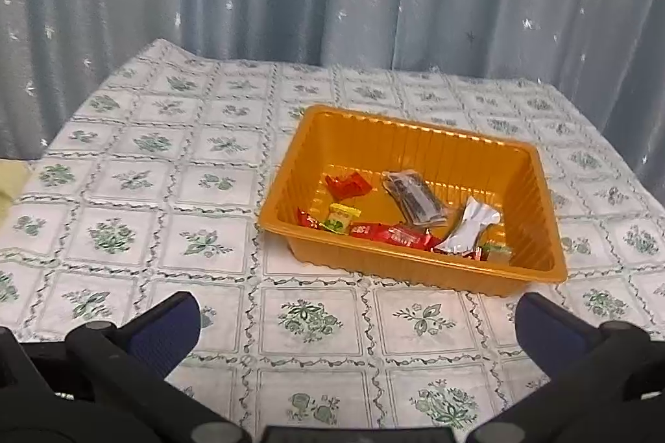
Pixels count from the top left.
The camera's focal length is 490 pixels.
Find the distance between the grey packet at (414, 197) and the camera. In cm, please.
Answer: 51.4 cm
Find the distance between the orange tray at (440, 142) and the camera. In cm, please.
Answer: 55.3 cm
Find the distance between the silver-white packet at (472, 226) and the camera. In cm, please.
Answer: 48.9 cm
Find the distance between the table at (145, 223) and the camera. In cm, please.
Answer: 46.3 cm
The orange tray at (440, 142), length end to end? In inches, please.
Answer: 10.9 in
